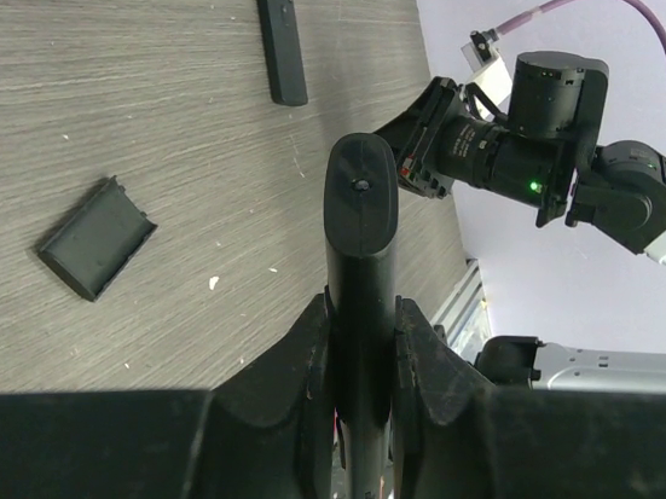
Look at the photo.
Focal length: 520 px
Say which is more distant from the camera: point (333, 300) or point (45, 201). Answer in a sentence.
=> Point (45, 201) sits farther back.
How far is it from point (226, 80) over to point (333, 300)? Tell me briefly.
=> Just about 13.0 inches.
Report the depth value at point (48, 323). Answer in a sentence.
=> I'd estimate 10.8 inches.
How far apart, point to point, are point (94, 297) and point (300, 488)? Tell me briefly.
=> Close to 10.0 inches.
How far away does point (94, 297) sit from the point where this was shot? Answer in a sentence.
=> I'd estimate 11.2 inches.
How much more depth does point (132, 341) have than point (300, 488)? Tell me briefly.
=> 9.8 inches behind.
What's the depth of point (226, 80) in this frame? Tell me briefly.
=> About 15.6 inches from the camera.
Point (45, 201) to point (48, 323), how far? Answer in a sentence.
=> My estimate is 2.5 inches.
